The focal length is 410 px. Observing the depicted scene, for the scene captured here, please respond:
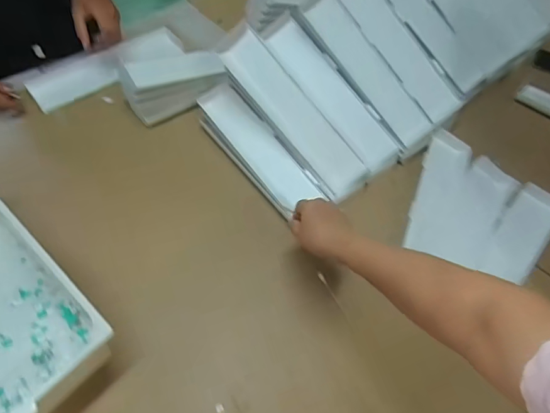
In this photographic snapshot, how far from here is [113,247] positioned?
1.932 ft

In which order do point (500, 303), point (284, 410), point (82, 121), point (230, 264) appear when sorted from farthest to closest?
1. point (82, 121)
2. point (230, 264)
3. point (284, 410)
4. point (500, 303)

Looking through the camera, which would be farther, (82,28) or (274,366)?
(82,28)

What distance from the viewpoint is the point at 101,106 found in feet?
2.77

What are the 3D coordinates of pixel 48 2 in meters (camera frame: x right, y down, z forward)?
(-0.451, -0.406, 0.827)

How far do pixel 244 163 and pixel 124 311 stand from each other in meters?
0.30

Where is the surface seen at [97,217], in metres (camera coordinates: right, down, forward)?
(-0.249, 0.015, 0.583)

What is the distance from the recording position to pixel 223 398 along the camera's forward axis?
22.06 inches

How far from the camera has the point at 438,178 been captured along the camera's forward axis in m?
0.76

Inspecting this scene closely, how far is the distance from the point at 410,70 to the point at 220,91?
14.51 inches

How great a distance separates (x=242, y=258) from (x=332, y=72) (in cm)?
40.5

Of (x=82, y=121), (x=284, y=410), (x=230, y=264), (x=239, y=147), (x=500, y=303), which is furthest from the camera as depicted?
(x=82, y=121)

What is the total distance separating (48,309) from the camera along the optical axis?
61.8 centimetres

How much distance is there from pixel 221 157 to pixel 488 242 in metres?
0.46

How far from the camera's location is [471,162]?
794mm

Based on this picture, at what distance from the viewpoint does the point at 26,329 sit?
60.2cm

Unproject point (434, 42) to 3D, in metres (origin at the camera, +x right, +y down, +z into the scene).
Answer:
(0.330, -0.340, 0.845)

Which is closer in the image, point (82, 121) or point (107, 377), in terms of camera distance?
point (107, 377)

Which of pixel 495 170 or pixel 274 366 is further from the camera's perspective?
pixel 495 170

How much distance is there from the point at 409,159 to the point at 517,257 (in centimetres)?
25.1

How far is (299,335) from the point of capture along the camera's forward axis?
583mm

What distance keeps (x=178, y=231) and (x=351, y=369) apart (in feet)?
1.03

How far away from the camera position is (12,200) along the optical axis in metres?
0.68
